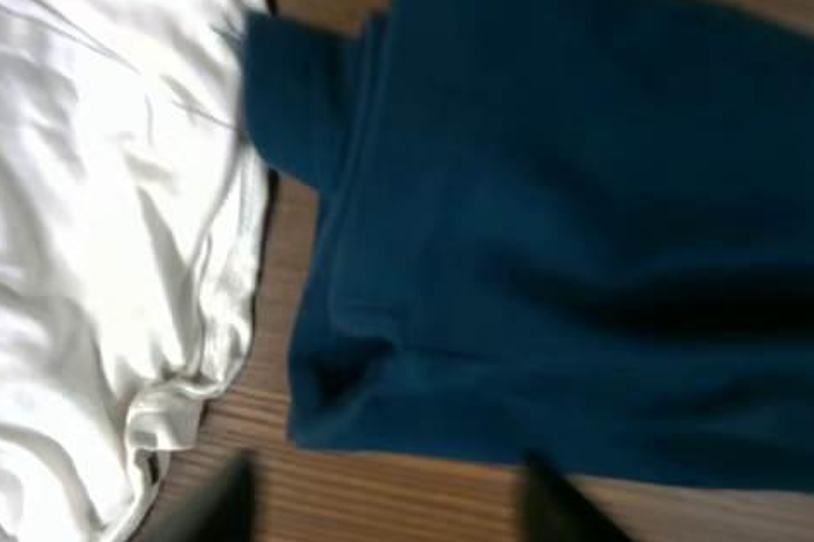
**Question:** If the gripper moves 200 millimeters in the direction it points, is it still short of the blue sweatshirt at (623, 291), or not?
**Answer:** No.

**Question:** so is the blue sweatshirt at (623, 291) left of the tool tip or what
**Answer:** No.

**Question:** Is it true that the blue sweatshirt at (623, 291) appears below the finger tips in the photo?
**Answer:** No.

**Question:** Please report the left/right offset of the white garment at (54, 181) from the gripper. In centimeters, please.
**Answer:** 9.8 centimeters to the left.

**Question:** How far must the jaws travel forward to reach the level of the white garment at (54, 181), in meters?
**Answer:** 0.087 meters.

